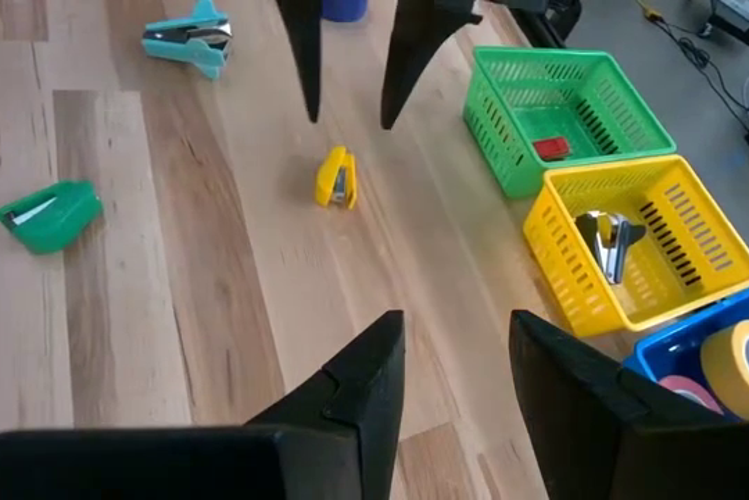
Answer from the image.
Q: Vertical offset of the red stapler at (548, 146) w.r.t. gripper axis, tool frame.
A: Just 0.7 centimeters up.
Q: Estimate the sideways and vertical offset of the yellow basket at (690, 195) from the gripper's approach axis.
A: The alignment correction needed for the yellow basket at (690, 195) in gripper coordinates is 20.2 centimeters to the right and 2.7 centimeters down.
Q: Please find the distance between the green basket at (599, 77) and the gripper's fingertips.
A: That's about 37.5 centimeters.
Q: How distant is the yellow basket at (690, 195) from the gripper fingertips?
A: Approximately 32.2 centimeters.
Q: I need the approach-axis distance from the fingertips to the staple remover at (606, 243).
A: 21.7 centimeters in the pointing direction.
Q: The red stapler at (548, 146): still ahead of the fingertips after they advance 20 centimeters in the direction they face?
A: Yes
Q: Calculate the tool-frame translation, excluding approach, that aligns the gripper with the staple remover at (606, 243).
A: Shift 12.7 centimeters to the right and 5.6 centimeters down.
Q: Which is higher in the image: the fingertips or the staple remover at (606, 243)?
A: In the image, the staple remover at (606, 243) appears higher than the fingertips.
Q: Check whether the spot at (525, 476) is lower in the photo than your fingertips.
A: Yes.
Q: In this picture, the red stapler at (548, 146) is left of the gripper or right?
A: That's right.
